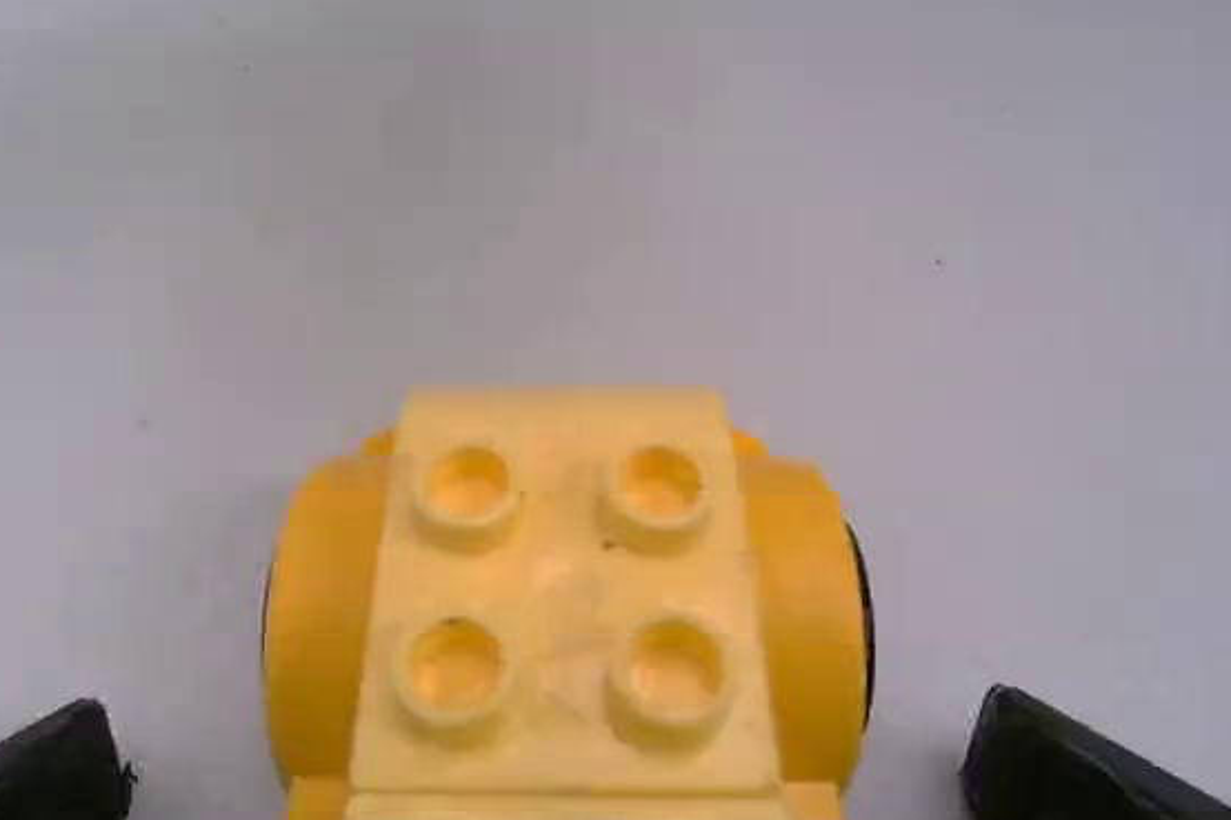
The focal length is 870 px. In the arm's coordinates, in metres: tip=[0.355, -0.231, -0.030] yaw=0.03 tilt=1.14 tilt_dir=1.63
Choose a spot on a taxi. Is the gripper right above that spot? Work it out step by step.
Taxi: at (565, 641)
Going straight down, the gripper lands at: (543, 743)
Offset right in the image ≈ 0.004 m
Offset up in the image ≈ -0.002 m
Image right, in the arm's axes = (cos(yaw), sin(yaw)) = (cos(0.03), sin(0.03)) = (1.000, 0.030)
Image up, in the arm's axes = (-sin(yaw), cos(yaw)) = (-0.030, 1.000)
Move = offset right × image right + offset up × image up = 0.004 × (1.000, 0.030) + (-0.002) × (-0.030, 1.000) = (0.004, -0.002) m
Target = tip + move = (0.355, -0.231) + (0.004, -0.002) = (0.359, -0.233) m
Distance to move = √(0.004² + (-0.002)²) = 0.004 m
Lined up (within 0.02 m)? 0.004 < 0.02, so yes
